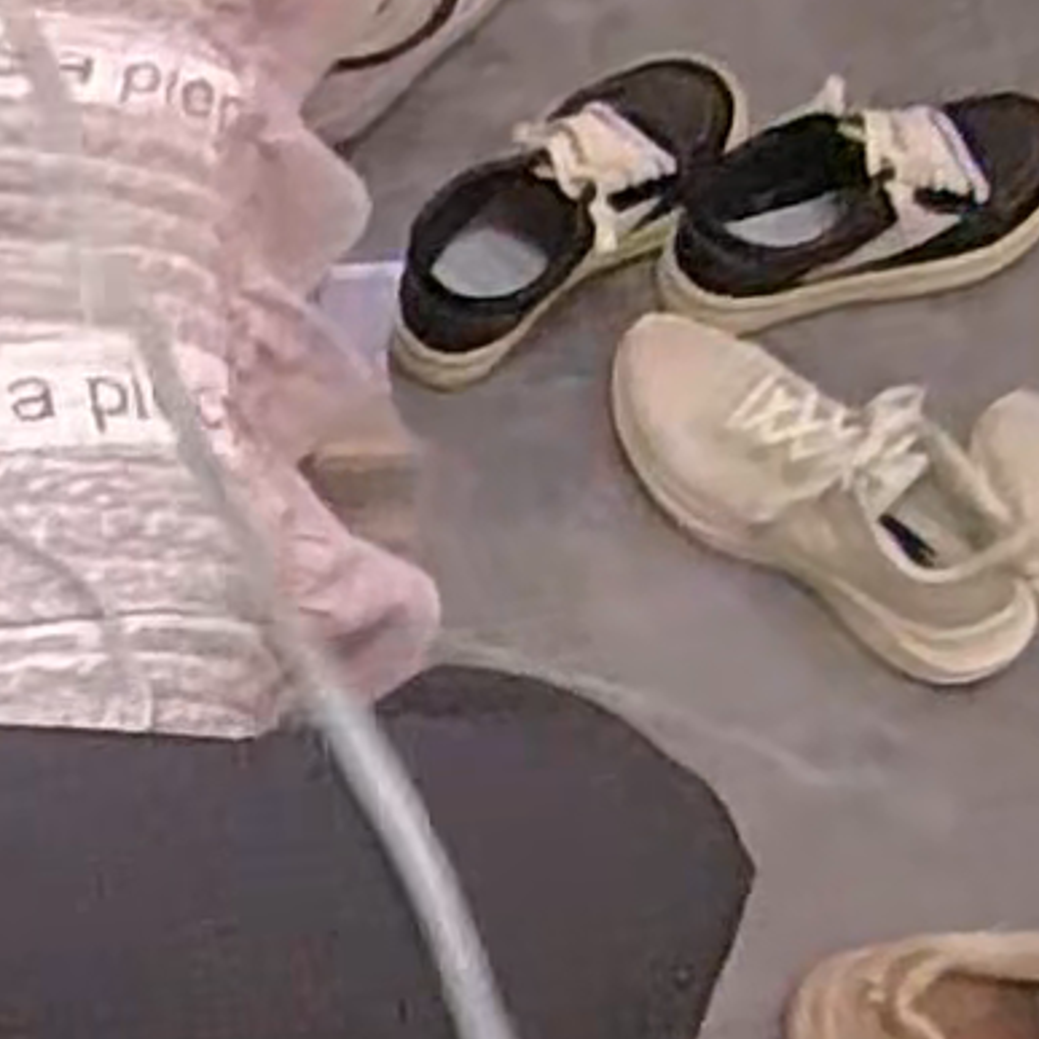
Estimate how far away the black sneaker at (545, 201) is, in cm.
102.6
